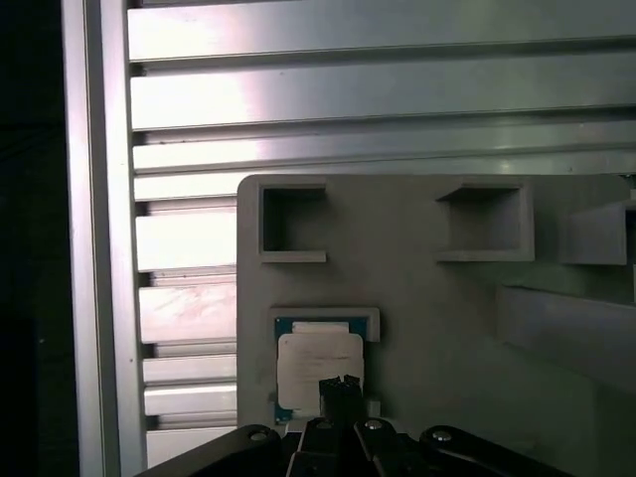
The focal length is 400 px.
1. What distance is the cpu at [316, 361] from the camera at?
19.7 cm
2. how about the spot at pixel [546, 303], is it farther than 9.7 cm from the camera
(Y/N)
Y
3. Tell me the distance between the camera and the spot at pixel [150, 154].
22.2 cm
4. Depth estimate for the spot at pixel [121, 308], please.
21.9 cm
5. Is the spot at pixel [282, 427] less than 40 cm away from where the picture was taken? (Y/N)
Y
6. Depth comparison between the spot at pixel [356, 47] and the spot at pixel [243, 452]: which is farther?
the spot at pixel [356, 47]
